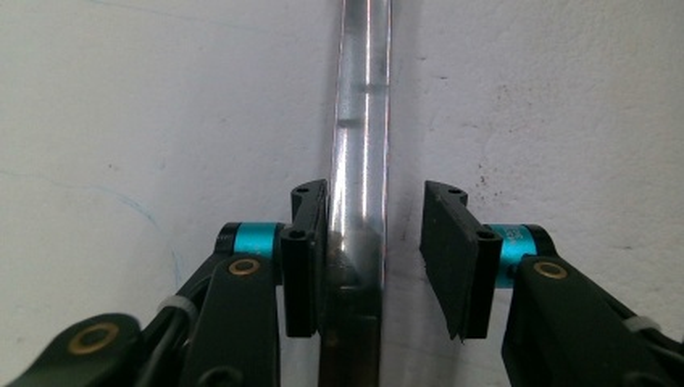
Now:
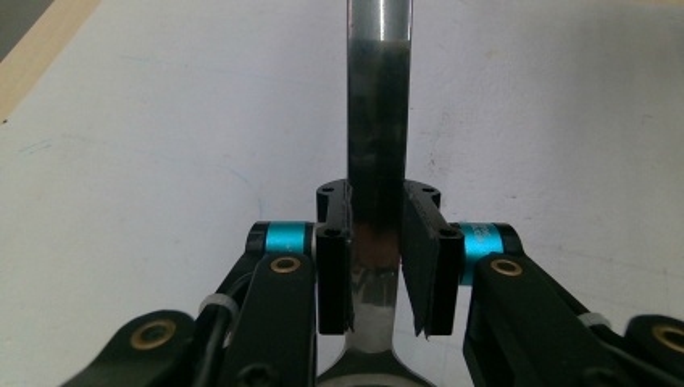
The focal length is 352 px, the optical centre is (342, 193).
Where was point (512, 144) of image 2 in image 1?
[619, 147]
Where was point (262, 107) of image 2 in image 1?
[177, 73]
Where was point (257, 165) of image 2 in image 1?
[169, 186]
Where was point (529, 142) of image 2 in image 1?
[650, 144]
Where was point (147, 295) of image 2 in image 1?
out of view
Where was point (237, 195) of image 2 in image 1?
[134, 246]
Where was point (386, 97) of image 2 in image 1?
moved
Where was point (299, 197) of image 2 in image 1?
hidden
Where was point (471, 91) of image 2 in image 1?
[546, 45]
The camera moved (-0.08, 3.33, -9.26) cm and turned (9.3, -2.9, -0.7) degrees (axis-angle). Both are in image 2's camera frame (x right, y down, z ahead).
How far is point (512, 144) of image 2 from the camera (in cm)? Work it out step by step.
Same point in image 1: (619, 147)
Lens distortion: small
With the camera's turn undone = (619, 147) rotated by (-9.3, 2.9, 0.7) degrees = (647, 207)
Shift in x = 647 − 512 = 135 px
Pixels from centre = 647 − 342 = 305 px
Depth = (focal length × move right − pixels from centre × move ahead) ÷ shift = (352 × (-0.08) − 305 × (-9.26)) ÷ 135 = (-28.16 − (-2824.3)) ÷ 135 = 2796.14 ÷ 135 = 20.7 cm
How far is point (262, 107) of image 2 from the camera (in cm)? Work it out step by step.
Same point in image 1: (177, 73)
Lens distortion: small
With the camera's turn undone = (177, 73) rotated by (-9.3, 2.9, 0.7) degrees = (205, 134)
Shift in x = 205 − 262 = -57 px
Pixels from centre = 205 − 342 = -137 px
Depth = (focal length × move right − pixels from centre × move ahead) ÷ shift = (352 × (-0.08) − (-137) × (-9.26)) ÷ (-57) = (-28.16 − 1268.62) ÷ (-57) = -1296.78 ÷ (-57) = 22.8 cm
